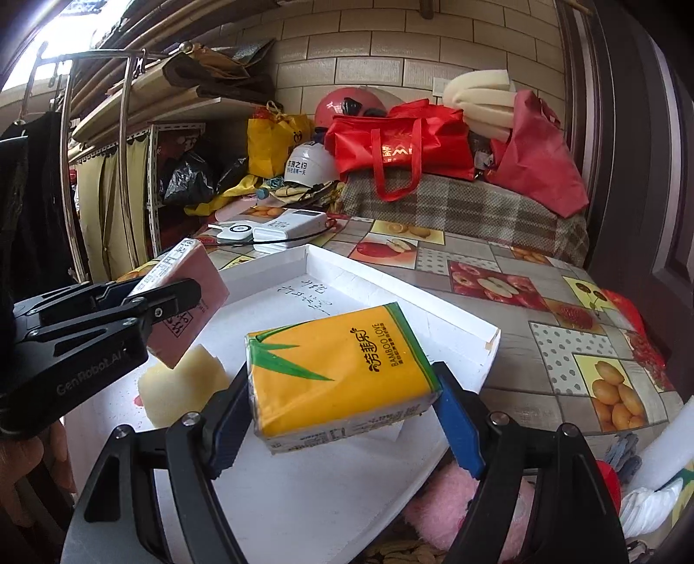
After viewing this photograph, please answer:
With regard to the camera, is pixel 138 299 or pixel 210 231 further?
pixel 210 231

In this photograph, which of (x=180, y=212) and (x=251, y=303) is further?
(x=180, y=212)

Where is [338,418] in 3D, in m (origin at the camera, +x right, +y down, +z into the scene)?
(-0.002, 0.044, 0.087)

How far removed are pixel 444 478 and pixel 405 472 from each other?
0.121 ft

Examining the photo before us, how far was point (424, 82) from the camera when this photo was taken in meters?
0.740

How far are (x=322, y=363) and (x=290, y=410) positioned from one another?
0.87 inches

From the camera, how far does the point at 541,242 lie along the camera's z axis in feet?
1.802

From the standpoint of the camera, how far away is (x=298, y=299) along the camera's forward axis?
29.2 cm

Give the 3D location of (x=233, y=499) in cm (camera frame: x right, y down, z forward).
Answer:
(-6.2, 11.5, 10.8)

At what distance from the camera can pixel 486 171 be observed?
26.53 inches

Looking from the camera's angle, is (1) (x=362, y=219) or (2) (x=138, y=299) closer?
(2) (x=138, y=299)

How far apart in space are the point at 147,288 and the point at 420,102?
31.05 inches

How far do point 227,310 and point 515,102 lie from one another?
2.626ft

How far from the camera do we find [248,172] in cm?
86.8

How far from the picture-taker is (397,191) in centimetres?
64.5

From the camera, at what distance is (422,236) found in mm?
529

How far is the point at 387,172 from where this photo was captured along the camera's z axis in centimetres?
63.9
